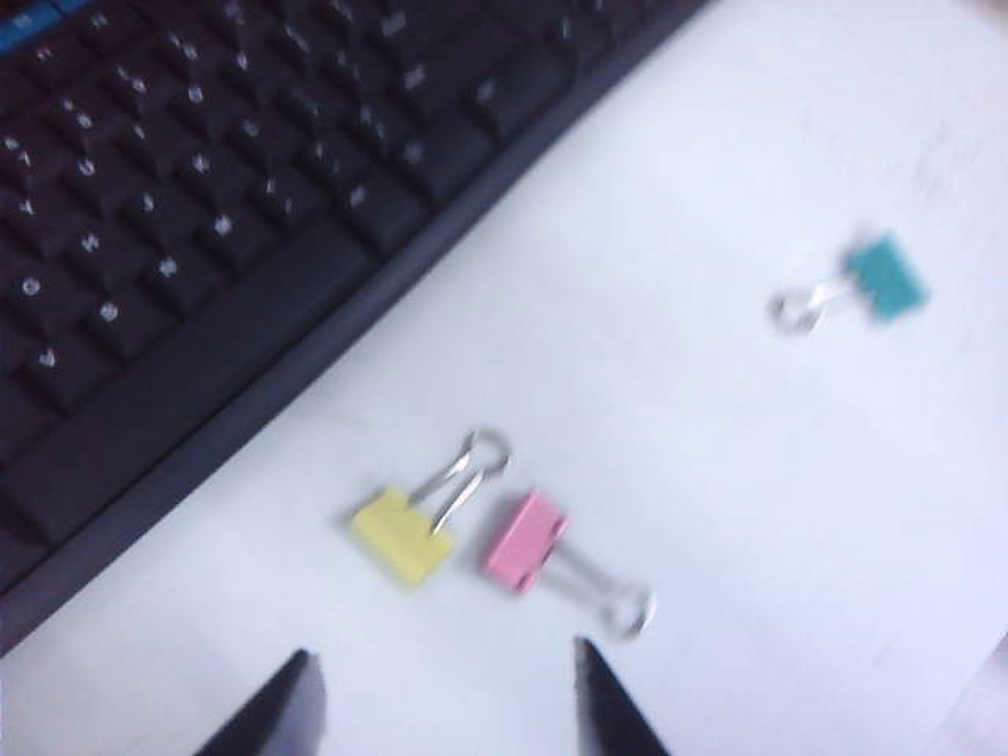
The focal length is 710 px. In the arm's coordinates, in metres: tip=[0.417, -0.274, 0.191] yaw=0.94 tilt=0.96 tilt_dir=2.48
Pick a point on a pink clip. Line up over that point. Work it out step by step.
Pink clip: pixel (525, 544)
Going straight down, the gripper lands at: (458, 696)
Offset right in the image ≈ 0.017 m
Offset up in the image ≈ 0.038 m
Image right, in the arm's axes = (cos(yaw), sin(yaw)) = (cos(0.94), sin(0.94)) = (0.590, 0.808)
Image up, in the arm's axes = (-sin(yaw), cos(yaw)) = (-0.808, 0.590)
Move = offset right × image right + offset up × image up = 0.017 × (0.590, 0.808) + 0.038 × (-0.808, 0.590) = (-0.021, 0.036) m
Goal = tip + move = (0.417, -0.274) + (-0.021, 0.036) = (0.396, -0.238) m
Length of the move = √((-0.021)² + 0.036²) = 0.042 m
Lined up already (within 0.02 m)? 0.042 ≥ 0.02, so no
